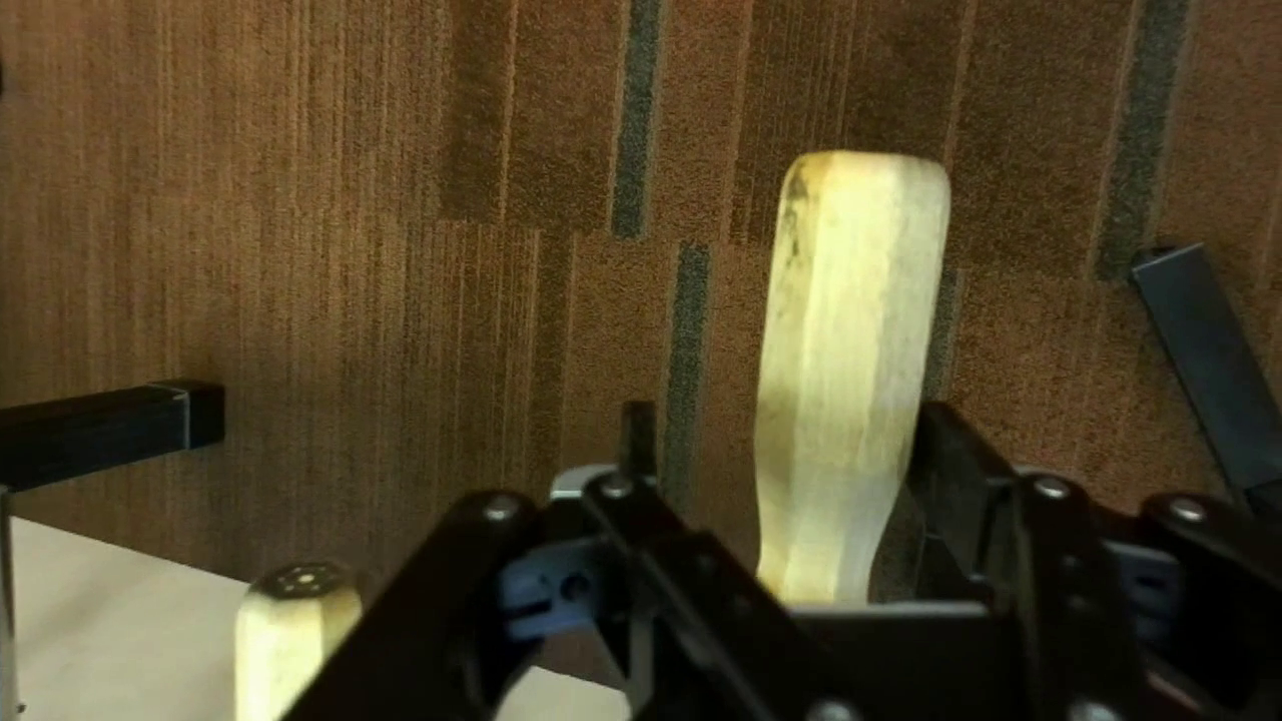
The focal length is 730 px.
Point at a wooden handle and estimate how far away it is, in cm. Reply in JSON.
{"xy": [861, 228], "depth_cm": 14.7}
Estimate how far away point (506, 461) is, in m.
1.174
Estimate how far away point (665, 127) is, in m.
1.020
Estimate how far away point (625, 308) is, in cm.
107.5
